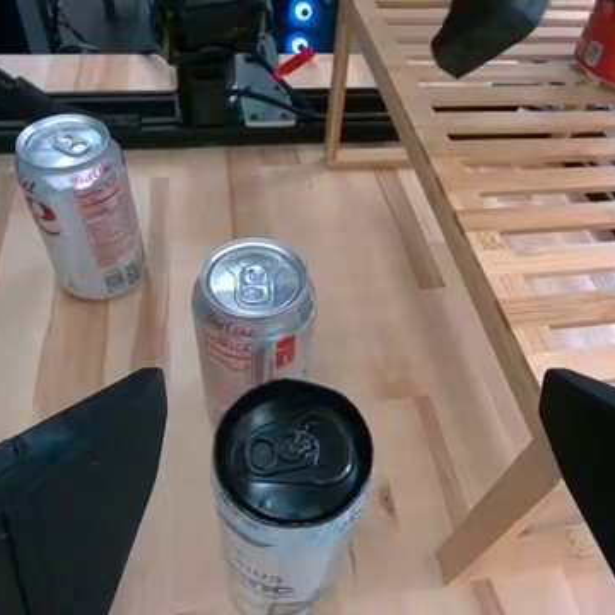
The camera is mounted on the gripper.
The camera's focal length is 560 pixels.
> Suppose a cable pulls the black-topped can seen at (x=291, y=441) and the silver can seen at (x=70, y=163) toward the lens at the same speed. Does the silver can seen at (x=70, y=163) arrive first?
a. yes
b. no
b
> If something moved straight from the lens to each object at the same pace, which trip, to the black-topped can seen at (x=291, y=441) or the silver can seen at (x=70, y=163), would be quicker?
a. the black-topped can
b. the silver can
a
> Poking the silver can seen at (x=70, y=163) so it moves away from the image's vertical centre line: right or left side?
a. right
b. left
a
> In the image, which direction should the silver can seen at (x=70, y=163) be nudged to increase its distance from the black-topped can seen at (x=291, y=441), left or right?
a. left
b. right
a
